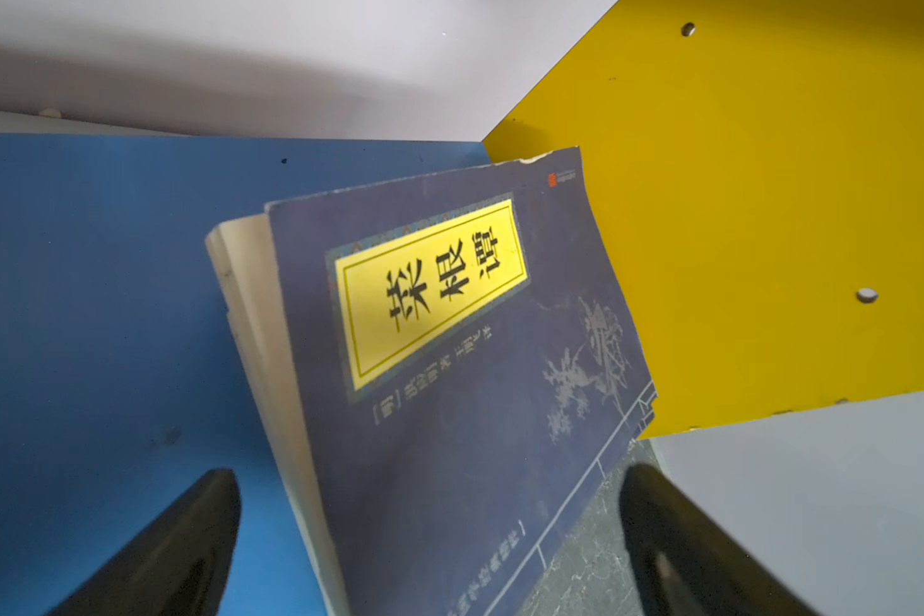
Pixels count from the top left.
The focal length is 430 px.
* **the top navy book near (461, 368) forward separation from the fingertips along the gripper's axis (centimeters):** 4
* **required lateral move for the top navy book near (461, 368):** right
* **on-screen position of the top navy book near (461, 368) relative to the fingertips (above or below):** above
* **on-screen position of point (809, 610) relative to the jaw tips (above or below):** below
